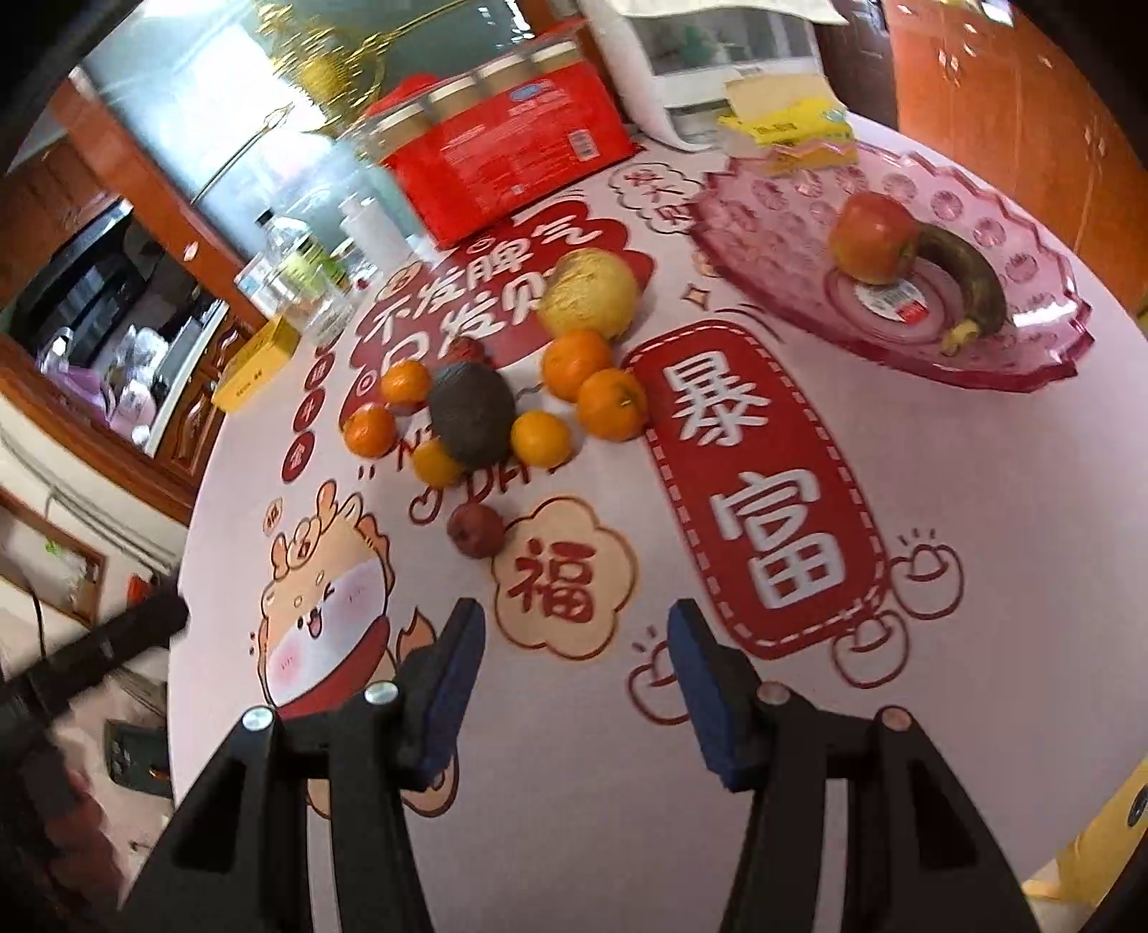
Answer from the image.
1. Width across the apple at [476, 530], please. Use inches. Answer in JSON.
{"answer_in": 1.3}
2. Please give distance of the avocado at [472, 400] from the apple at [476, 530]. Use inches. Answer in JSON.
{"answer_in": 3.0}
